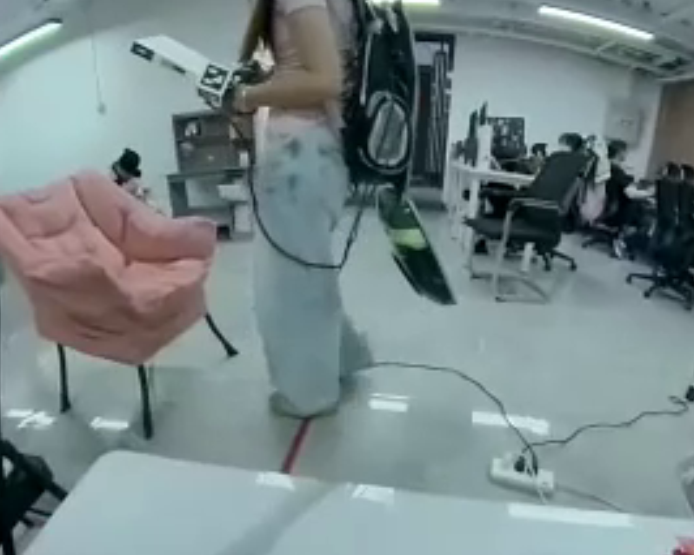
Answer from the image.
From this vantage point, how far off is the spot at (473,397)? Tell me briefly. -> Somewhere near 1.44 m.
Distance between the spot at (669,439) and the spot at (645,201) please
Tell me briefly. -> Close to 4.01 m.
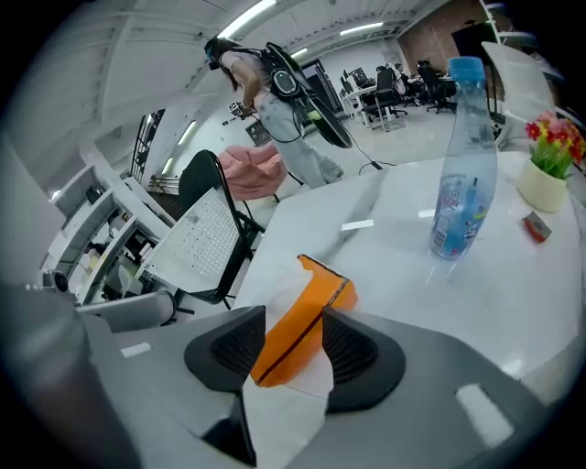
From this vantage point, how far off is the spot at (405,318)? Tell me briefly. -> Somewhere near 0.13 m.
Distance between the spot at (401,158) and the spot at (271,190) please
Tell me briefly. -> Close to 1.30 m.
